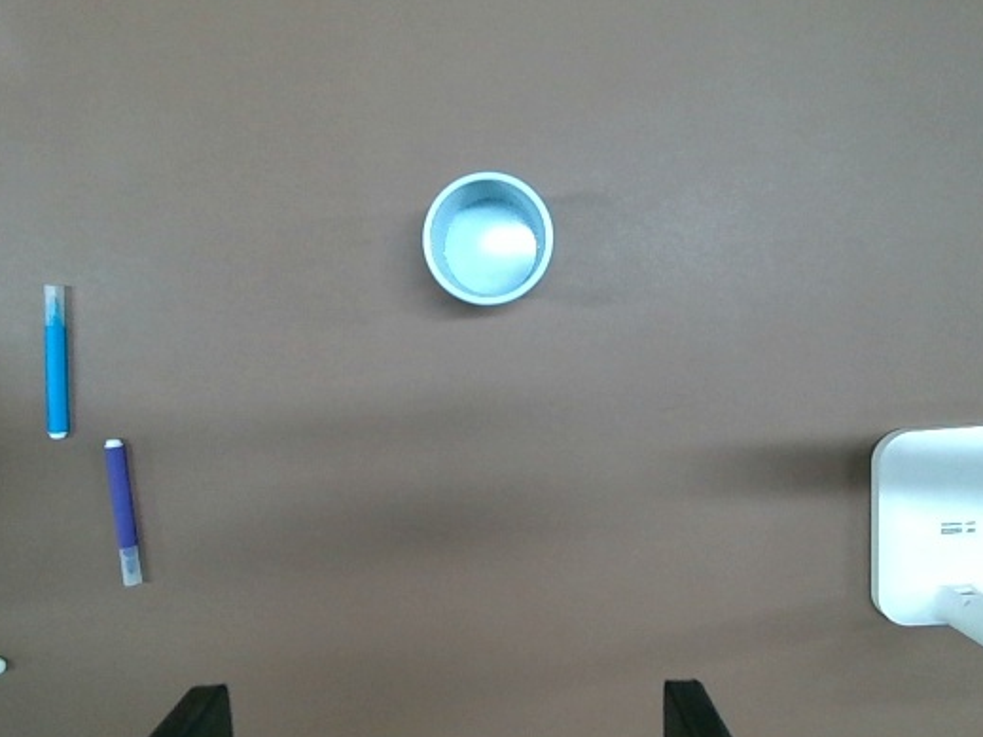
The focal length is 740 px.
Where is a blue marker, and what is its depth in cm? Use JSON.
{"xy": [116, 453], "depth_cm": 63.4}
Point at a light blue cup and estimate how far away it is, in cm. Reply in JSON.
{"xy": [485, 239], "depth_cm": 59.8}
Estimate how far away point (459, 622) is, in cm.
65.7
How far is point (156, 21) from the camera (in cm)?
58.6
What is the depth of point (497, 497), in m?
0.637
